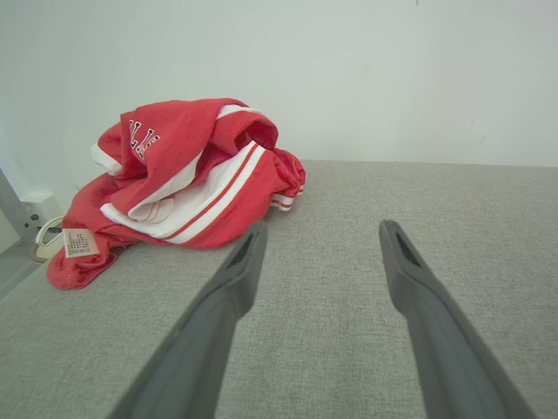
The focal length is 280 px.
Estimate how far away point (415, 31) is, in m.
0.502
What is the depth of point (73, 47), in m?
0.560
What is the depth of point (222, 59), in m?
0.553
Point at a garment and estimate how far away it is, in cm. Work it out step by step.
Location: (196, 178)
Endpoints: (141, 106), (182, 245)
Span in pixels = √((182 − 141)² + (245 − 106)²) = 145 px
Actual span ≈ 13.5 cm
Depth = focal length × actual span ÷ span in pixels = 280 × 13.5 ÷ 145 = 26.1 cm
